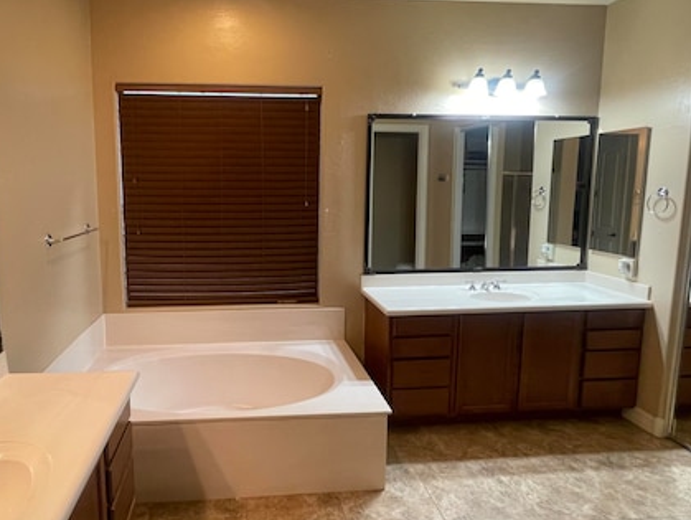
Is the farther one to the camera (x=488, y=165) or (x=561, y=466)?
(x=488, y=165)

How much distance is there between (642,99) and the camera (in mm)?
2948

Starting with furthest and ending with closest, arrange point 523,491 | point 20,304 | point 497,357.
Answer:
point 497,357
point 523,491
point 20,304

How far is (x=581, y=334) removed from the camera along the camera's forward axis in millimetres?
2949

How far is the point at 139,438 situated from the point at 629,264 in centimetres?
308

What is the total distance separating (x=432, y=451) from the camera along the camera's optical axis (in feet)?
8.73

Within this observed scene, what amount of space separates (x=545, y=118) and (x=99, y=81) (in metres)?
2.93

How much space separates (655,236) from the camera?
2932mm

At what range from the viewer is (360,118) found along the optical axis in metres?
2.83

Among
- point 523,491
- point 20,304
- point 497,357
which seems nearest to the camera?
point 20,304

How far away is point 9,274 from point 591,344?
124 inches

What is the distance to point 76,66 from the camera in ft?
6.95

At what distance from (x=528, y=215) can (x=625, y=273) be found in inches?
26.1

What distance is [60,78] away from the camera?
6.27 ft

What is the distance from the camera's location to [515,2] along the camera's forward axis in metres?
2.95

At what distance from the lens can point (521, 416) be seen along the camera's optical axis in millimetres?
3068

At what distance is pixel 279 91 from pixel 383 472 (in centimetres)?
223

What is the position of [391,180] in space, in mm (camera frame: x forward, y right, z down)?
(2945, 280, -537)

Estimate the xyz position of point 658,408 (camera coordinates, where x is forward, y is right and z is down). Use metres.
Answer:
(2.98, 1.81, 0.86)

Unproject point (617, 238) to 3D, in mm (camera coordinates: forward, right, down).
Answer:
(3191, 1744, -159)

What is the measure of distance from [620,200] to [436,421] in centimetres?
187

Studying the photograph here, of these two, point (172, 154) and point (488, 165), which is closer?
point (172, 154)

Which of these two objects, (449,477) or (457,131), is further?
(457,131)
